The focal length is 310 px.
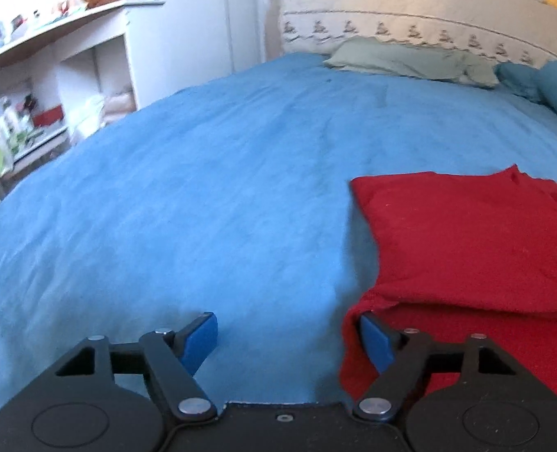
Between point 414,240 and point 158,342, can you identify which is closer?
point 158,342

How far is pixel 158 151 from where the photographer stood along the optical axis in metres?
0.360

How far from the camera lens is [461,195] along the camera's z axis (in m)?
0.229

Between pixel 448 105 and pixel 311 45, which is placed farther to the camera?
pixel 311 45

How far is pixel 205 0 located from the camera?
978 mm

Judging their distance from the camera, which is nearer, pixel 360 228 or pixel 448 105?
pixel 360 228

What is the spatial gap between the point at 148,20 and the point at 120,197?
77.5 centimetres

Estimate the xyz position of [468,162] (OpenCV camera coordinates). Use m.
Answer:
(0.222, -0.079, 0.302)

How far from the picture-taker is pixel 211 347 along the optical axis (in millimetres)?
128

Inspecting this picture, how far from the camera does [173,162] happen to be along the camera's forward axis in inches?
12.79

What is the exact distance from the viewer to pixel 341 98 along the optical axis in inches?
22.14

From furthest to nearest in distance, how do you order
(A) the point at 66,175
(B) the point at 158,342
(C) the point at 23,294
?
(A) the point at 66,175
(C) the point at 23,294
(B) the point at 158,342

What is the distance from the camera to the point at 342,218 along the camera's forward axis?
0.718 feet

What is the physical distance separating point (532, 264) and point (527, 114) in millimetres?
720

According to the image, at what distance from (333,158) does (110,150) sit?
31.1 cm

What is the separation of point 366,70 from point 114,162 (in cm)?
93.2

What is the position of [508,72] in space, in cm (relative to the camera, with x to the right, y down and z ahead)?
(100.1, -70.4, 93.1)

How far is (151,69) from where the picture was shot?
2.576 ft

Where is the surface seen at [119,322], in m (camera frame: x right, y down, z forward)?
(-0.089, 0.053, 0.147)

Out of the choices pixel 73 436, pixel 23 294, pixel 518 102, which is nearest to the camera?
pixel 73 436

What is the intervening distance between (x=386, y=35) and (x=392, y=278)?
1512 mm

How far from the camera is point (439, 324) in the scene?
0.435 feet

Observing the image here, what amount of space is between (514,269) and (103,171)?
1.364 feet
